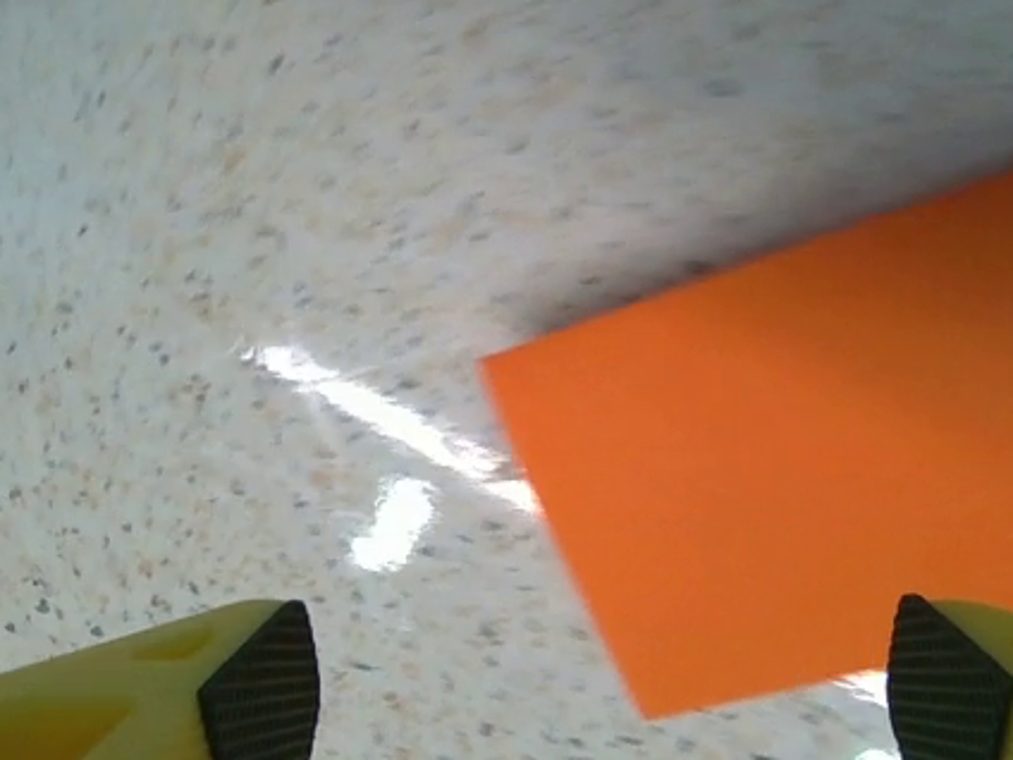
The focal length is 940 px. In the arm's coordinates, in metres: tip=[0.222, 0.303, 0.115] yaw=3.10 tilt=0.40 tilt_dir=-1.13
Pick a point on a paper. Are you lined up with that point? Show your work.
Paper: at (971, 409)
Where the gripper would land: (695, 420)
Offset right in the image: about 0.053 m
Offset up in the image: about 0.004 m
Image right, in the arm's axes = (cos(yaw), sin(yaw)) = (cos(3.10), sin(3.10)) = (-0.999, 0.042)
Image up, in the arm's axes = (-sin(yaw), cos(yaw)) = (-0.042, -0.999)
Move = offset right * image right + offset up * image up = 0.053 * (-0.999, 0.042) + 0.004 * (-0.042, -0.999) = (-0.053, -0.002) m
Goal = tip + move = (0.222, 0.303) + (-0.053, -0.002) = (0.169, 0.301) m
Distance to move = sqrt((-0.053)^2 + (-0.002)^2) = 0.053 m
Lined up (within 0.02 m)? 0.053 >= 0.02, so no
